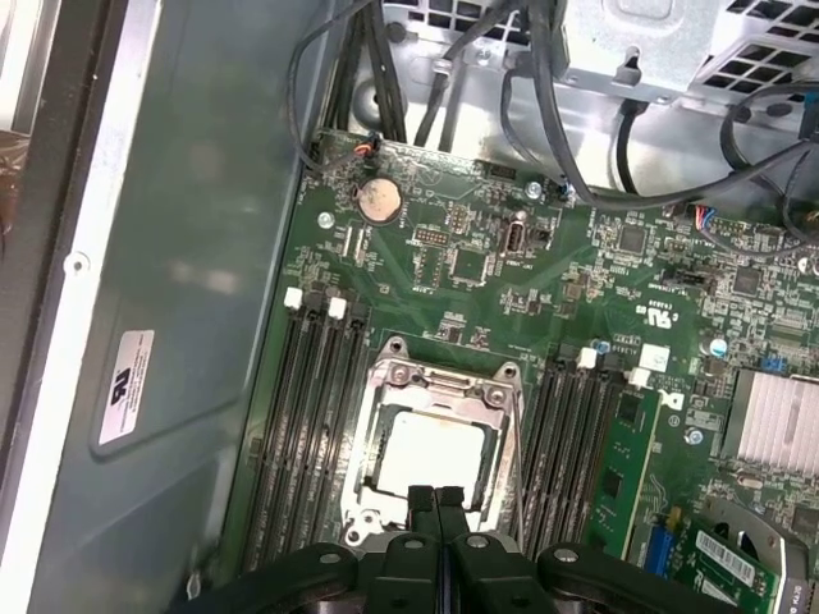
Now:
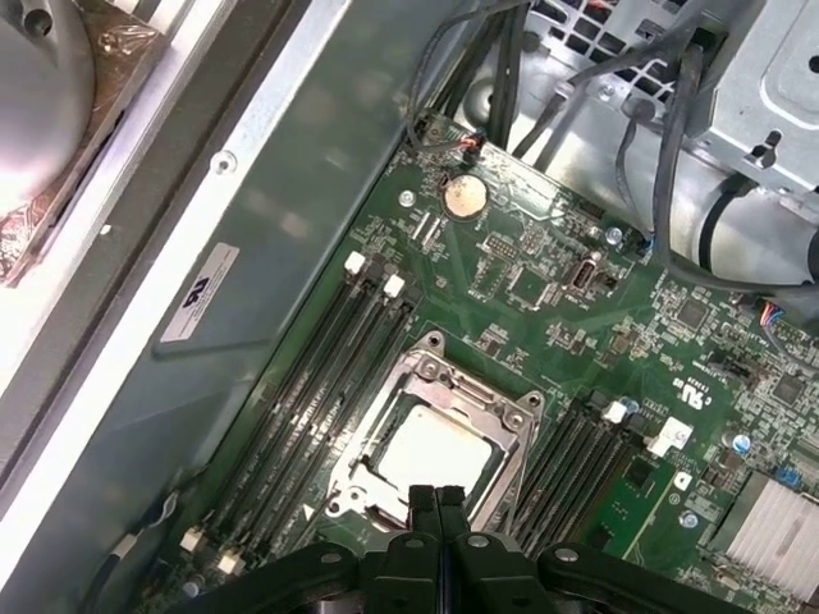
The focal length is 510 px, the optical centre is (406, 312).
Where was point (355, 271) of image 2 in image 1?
[297, 306]
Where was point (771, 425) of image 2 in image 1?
[742, 320]
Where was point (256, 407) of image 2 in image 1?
[249, 464]
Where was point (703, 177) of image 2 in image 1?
[603, 105]
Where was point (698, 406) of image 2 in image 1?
[667, 325]
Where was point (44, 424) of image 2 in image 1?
out of view
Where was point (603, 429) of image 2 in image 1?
[582, 377]
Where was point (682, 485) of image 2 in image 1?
[677, 405]
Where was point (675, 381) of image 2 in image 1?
[637, 309]
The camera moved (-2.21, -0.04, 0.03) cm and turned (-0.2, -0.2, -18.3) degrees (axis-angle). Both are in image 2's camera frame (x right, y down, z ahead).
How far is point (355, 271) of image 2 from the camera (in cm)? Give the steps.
Same point in image 1: (297, 306)
Lens distortion: small
Without the rotation = (297, 306) rotated by (0.2, 0.2, 18.3) degrees = (306, 271)
Shift in x = 306 - 355 = -49 px
Pixels from centre = 306 - 406 = -100 px
Depth = (focal length * move right - pixels from centre * move ahead) / shift = (510 * (-2.21) - (-100) * 0.03) / (-49) = (-1127.1 - (-3)) / (-49) = -1124.1 / (-49) = 22.9 cm
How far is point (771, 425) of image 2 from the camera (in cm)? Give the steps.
Same point in image 1: (742, 320)
Lens distortion: small
Without the rotation = (742, 320) rotated by (0.2, 0.2, 18.3) degrees = (725, 424)
Shift in x = 725 - 771 = -46 px
Pixels from centre = 725 - 406 = 319 px
Depth = (focal length * move right - pixels from centre * move ahead) / shift = (510 * (-2.21) - 319 * 0.03) / (-46) = (-1127.1 - 9.57) / (-46) = -1136.67 / (-46) = 24.7 cm
